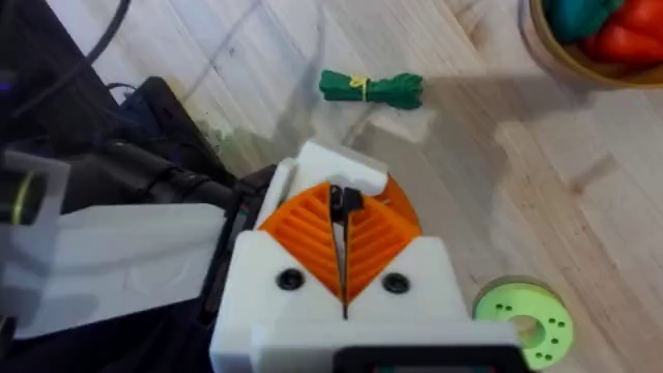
From the camera's point of view, how much farther is the green disc at pixel (523, 317) than the white holder at pixel (332, 164)? [inches]
6.5
Please report the distance between the lens and the bucket at pixel (560, 57). [inches]
10.1
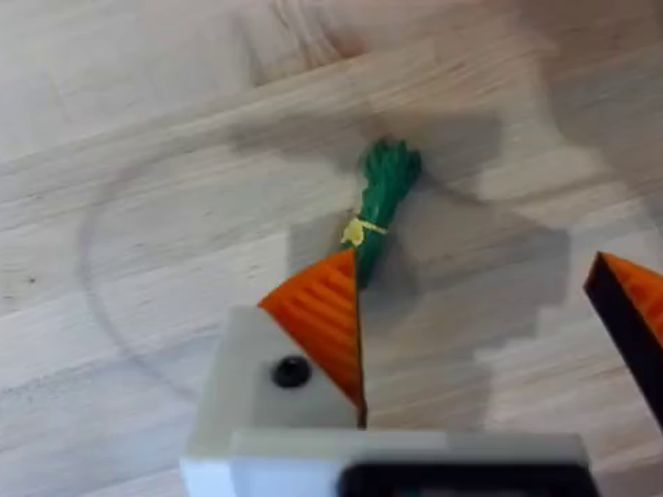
Please report the distance between the lens and the counter at pixel (79, 124). [inches]
12.7
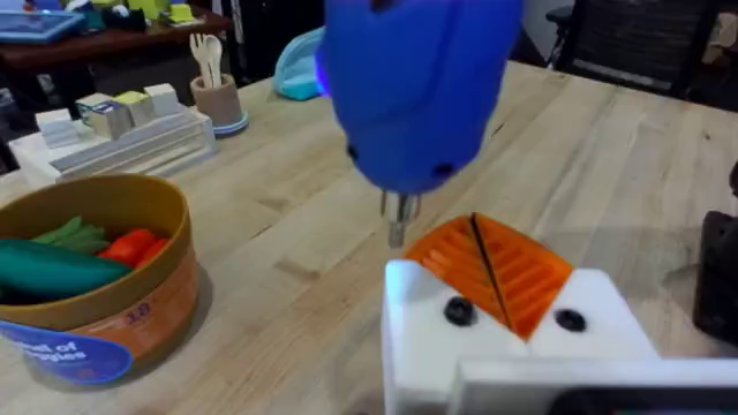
Please report the distance between the lens and the round terracotta-orange bucket at pixel (98, 301). [inches]
9.6
